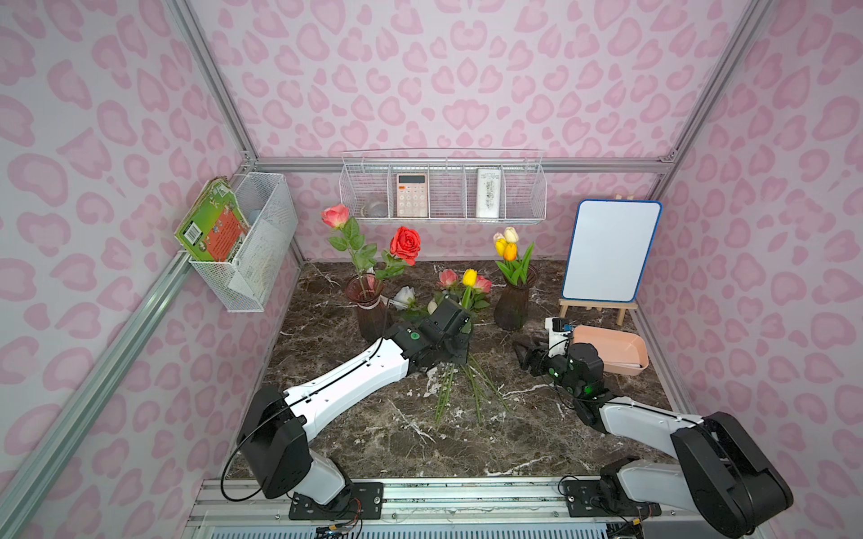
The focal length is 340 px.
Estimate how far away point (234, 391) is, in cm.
90.3
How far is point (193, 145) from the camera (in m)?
0.759
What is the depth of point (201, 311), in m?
0.791
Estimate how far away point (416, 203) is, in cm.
96.0
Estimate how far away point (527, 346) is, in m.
0.799
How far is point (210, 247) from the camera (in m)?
0.720
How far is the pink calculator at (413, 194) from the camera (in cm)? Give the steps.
Edges: (413, 172), (413, 217)
Real span ≈ 12.7 cm
Span in pixels = 217 - 172 = 45 px
Distance = focal length · real span / span in pixels = 340 · 12.7 / 45 = 96.0 cm
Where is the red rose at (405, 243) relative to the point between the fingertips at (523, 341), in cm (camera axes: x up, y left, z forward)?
23.9, 29.2, -14.3
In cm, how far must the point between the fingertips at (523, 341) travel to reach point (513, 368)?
11.7
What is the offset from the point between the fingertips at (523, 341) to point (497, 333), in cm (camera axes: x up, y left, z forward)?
0.2, 4.4, 15.0
